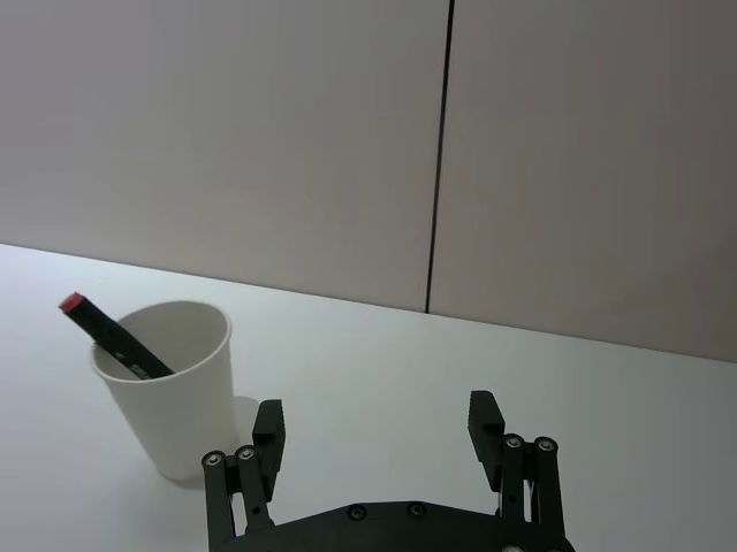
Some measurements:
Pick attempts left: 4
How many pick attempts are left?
4 attempts

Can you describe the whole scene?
A white surface meets a plain, pale upright backdrop made of panels. A white cup with a dark, red-ended stick-like object leaning in it stands on the left. The two black fingers of a gripper reach in from the bottom edge, with nothing held between them.

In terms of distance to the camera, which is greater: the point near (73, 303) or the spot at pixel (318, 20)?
spot at pixel (318, 20)

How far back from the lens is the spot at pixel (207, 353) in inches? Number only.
13.9

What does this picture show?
A black two-fingered gripper is open over a white surface, with a white cup holding a dark, red-tipped marker-like object off to the left.

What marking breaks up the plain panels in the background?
A thin dark line runs nearly vertically between them.

